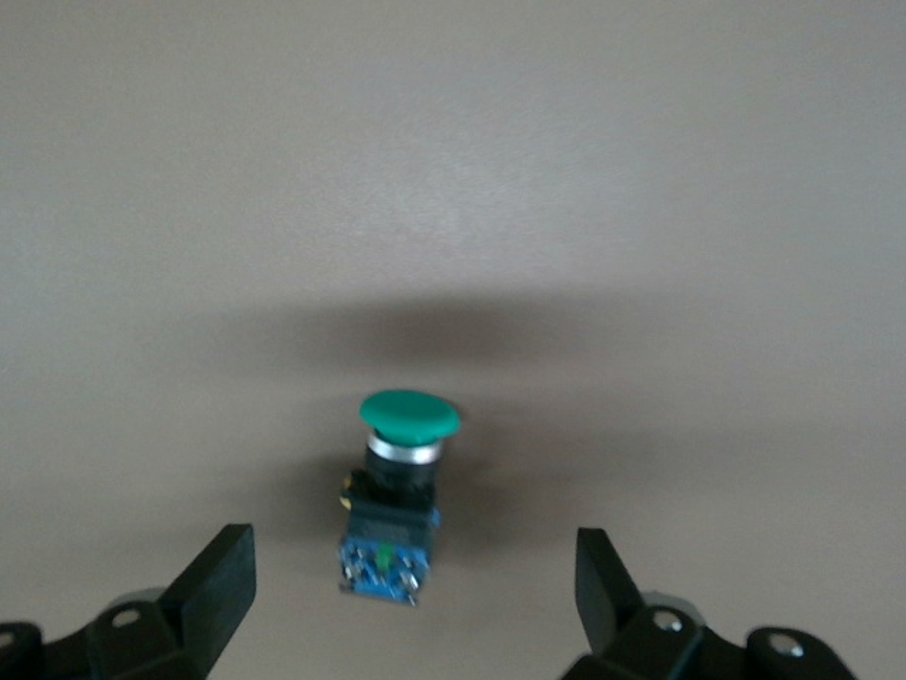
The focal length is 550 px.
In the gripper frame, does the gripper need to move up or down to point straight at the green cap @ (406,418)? Move the gripper up.
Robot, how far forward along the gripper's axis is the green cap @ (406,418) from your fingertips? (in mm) Looks like 44 millimetres.
